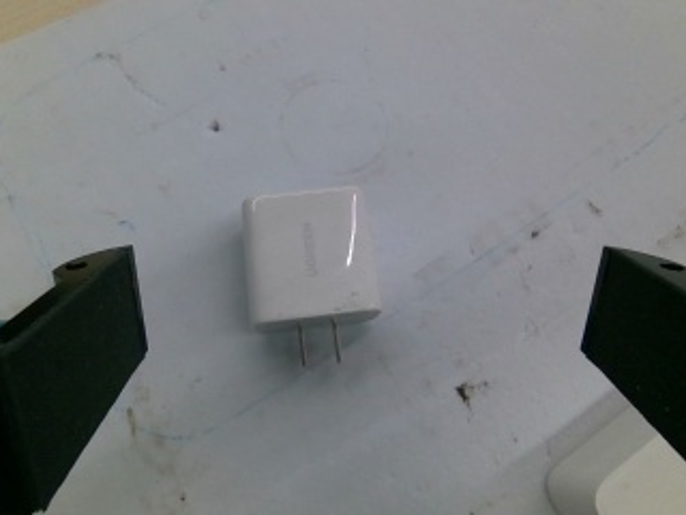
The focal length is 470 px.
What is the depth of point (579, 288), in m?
0.196
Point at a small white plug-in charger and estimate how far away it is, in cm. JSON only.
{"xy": [309, 262], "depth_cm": 16.7}
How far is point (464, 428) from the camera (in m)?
0.177
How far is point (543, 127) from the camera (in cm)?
21.9
